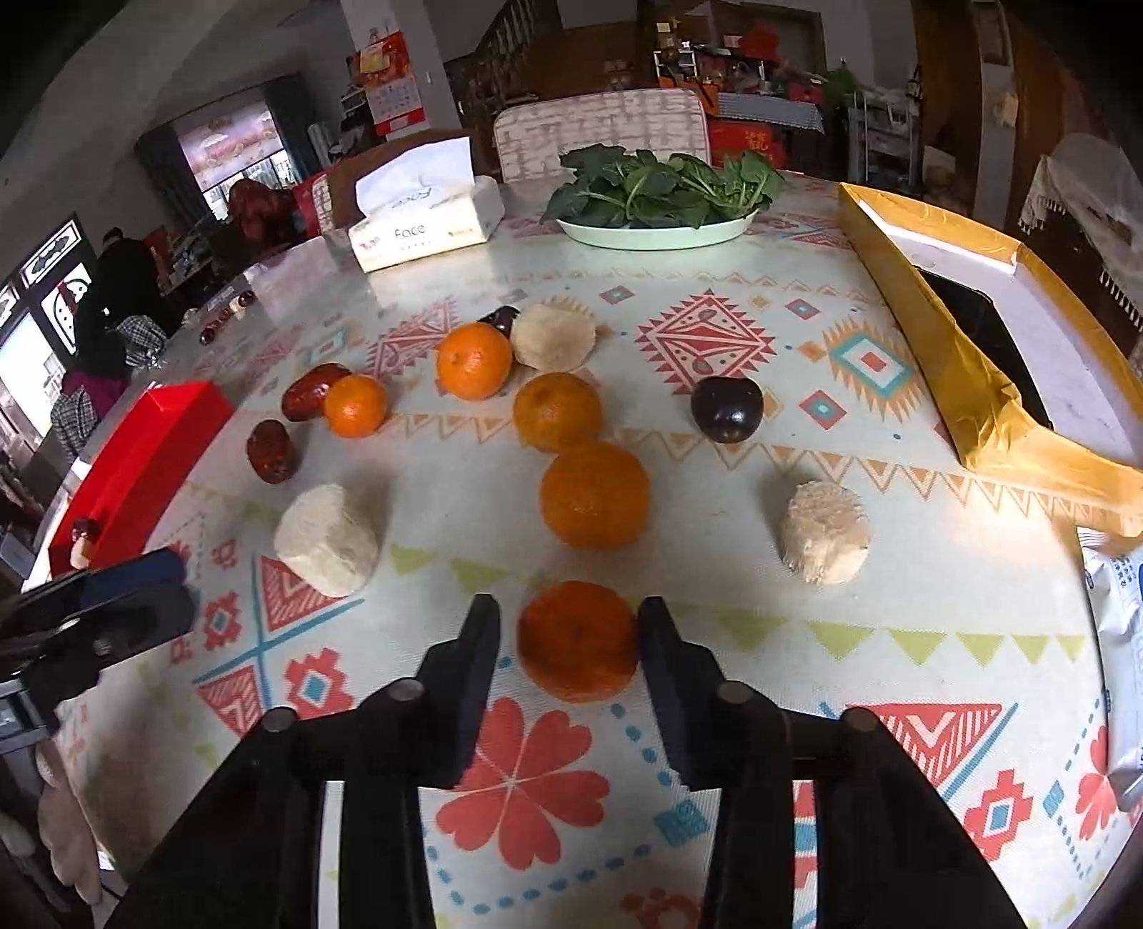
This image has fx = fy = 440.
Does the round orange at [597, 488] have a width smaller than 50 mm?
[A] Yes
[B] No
A
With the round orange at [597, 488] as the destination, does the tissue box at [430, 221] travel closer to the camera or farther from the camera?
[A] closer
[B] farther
A
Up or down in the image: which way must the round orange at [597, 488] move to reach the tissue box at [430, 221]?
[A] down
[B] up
B
